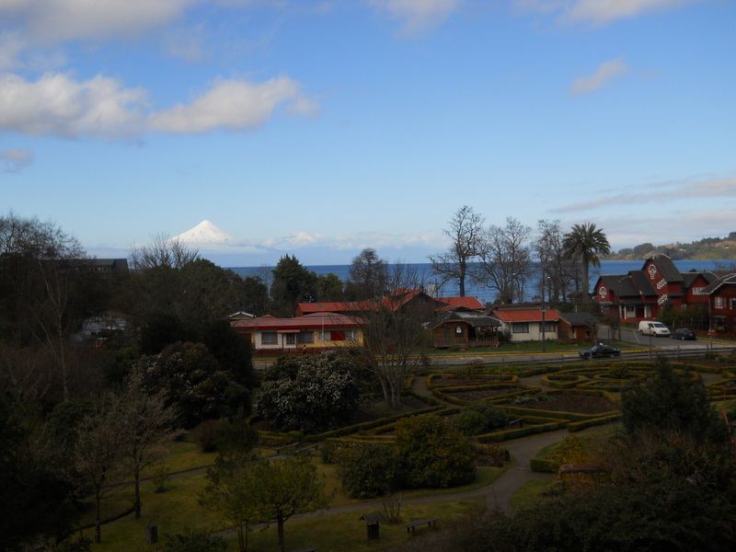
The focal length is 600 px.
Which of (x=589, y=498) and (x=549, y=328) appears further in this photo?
(x=549, y=328)

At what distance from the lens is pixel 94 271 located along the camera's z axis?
63000mm

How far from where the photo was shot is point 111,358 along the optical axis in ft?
119

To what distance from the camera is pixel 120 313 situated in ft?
195

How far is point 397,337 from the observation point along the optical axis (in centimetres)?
3462

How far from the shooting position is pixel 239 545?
15648 mm

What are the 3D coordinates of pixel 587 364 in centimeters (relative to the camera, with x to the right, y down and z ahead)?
(1580, 639, 4334)

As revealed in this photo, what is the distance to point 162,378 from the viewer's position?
103 feet

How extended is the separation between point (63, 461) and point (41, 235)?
47.6 metres

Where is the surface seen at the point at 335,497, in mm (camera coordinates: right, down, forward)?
(-1085, 7350, 20000)

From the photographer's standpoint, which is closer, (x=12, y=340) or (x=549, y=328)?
(x=12, y=340)

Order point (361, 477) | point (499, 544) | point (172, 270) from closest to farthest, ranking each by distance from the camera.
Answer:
point (499, 544) < point (361, 477) < point (172, 270)

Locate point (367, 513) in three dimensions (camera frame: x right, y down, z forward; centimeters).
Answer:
(-1, 654, 1656)

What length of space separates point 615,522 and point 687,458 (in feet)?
10.2

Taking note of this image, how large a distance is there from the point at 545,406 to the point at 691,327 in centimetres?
3825

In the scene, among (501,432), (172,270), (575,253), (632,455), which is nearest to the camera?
(632,455)

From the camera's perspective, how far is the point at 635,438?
55.7 feet

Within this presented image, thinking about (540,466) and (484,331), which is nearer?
(540,466)

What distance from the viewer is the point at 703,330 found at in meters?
61.6

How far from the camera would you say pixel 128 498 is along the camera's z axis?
2072cm

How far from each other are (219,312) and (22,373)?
86.5ft

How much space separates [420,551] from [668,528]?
566 centimetres

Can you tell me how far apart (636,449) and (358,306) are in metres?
26.0
